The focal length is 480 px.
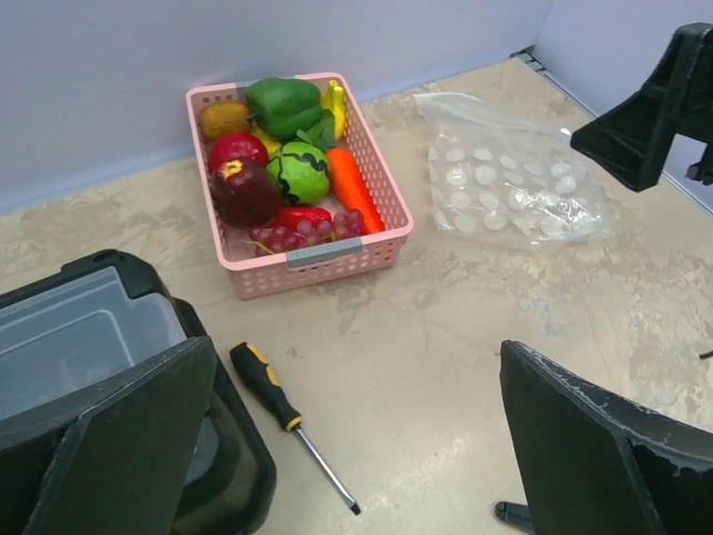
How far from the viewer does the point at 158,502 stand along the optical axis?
0.369 ft

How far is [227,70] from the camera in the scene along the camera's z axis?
63.8 cm

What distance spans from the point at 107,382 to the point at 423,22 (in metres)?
0.772

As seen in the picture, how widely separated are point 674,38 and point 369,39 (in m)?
0.523

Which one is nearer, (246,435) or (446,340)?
(246,435)

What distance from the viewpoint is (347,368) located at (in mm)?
515

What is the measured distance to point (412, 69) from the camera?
804 millimetres

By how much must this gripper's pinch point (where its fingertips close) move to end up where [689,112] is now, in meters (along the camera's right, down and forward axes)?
(0.202, -0.119, 0.131)

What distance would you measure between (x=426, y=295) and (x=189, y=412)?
461mm

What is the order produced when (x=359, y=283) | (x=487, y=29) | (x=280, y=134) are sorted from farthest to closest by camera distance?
(x=487, y=29), (x=280, y=134), (x=359, y=283)

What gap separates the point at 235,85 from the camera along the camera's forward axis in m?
0.638

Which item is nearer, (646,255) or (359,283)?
(359,283)

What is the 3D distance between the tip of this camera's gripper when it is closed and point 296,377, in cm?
37.4

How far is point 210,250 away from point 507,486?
1.378 feet

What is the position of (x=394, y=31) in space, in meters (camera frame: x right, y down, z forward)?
(0.059, -0.359, 0.729)

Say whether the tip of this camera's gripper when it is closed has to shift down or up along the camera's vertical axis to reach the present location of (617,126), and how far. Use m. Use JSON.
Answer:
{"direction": "up", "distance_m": 0.124}

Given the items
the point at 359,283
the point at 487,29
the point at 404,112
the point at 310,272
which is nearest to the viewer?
the point at 310,272

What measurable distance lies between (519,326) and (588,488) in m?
0.499

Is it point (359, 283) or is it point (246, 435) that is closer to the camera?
point (246, 435)

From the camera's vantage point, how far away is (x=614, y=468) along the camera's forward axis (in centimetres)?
7.5

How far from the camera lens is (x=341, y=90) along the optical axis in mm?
635

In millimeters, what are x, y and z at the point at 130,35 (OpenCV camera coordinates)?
(-252, -260, 547)

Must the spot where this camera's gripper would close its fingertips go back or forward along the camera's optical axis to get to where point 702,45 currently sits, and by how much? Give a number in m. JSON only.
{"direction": "forward", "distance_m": 0.106}

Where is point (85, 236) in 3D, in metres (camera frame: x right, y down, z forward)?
(-0.324, -0.037, 0.588)

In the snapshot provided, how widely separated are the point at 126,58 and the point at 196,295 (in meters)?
0.285

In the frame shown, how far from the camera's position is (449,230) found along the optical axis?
0.632 meters

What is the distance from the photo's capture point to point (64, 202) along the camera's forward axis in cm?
61.6
